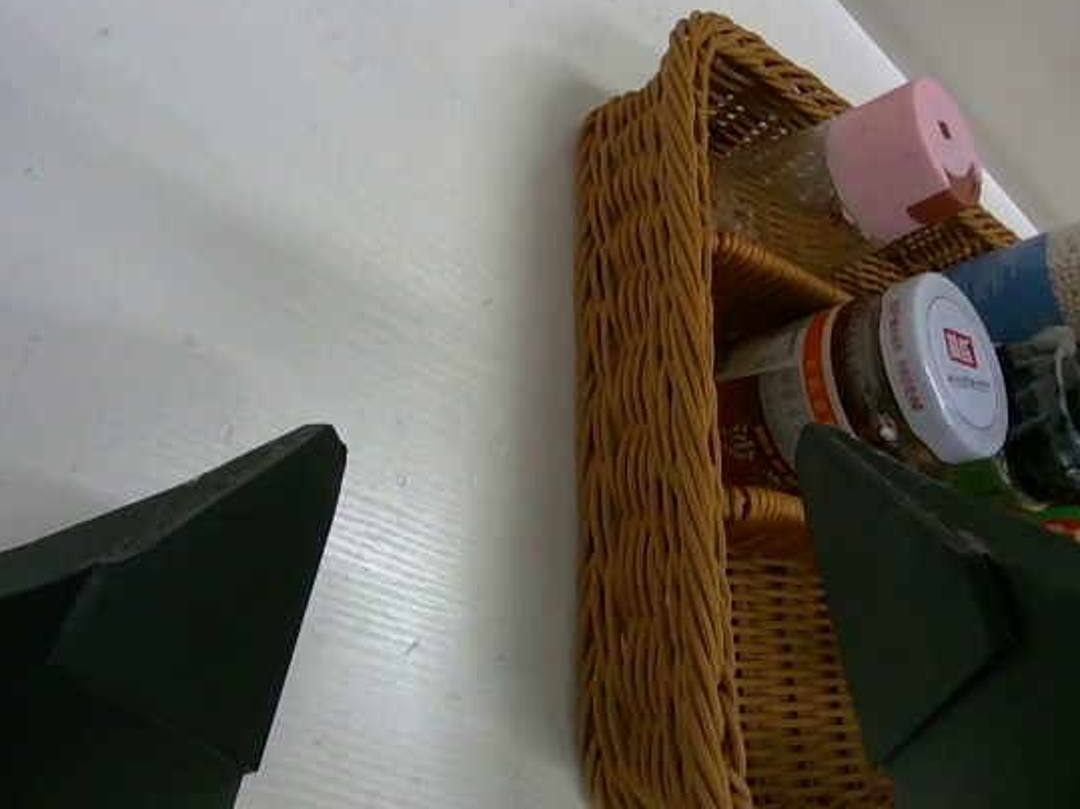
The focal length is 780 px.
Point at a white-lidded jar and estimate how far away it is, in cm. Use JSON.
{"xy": [896, 369], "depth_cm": 23.4}
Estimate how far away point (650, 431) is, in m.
0.235
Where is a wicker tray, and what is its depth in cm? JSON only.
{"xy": [714, 699], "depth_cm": 19.3}
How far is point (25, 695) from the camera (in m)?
0.070
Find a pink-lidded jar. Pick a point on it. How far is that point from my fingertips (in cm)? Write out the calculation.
Where the fingertips would meet: at (565, 442), depth ≈ 14.9 cm
Pink-lidded jar: at (838, 189), depth ≈ 26.3 cm
Ahead = object depth - fingertip depth = 26.3 - 14.9 = 11.4 cm
Right of the fingertips ≈ 8.8 cm
Down from the fingertips ≈ -7.3 cm
Distance = √(ahead² + right² + down²) = √(11.4² + 8.8² + (-7.3)²) = 16.1 cm
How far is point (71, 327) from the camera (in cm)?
18.2
